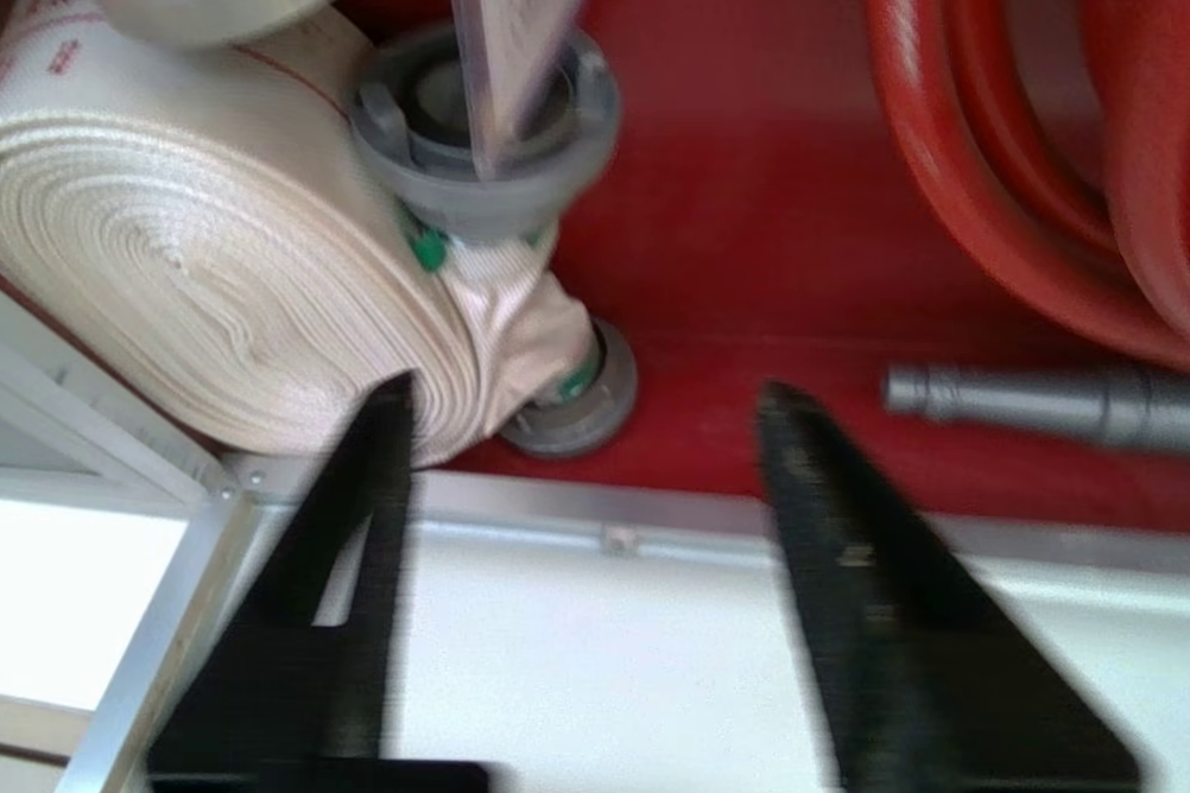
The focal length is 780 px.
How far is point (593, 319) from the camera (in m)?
0.533
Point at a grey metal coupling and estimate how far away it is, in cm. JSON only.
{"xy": [462, 201], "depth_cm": 29.3}
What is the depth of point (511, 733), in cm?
42.8
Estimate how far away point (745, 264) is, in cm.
47.3
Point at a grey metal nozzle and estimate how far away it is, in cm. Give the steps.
Pixel: (1071, 403)
Opposite edges: (1081, 441), (1091, 373)
Span in pixels = √((1091 − 1081)² + (441 − 373)²) = 69 px
True span ≈ 3.6 cm
Depth = focal length × true span ÷ span in pixels = 780 × 3.6 ÷ 69 = 40.7 cm
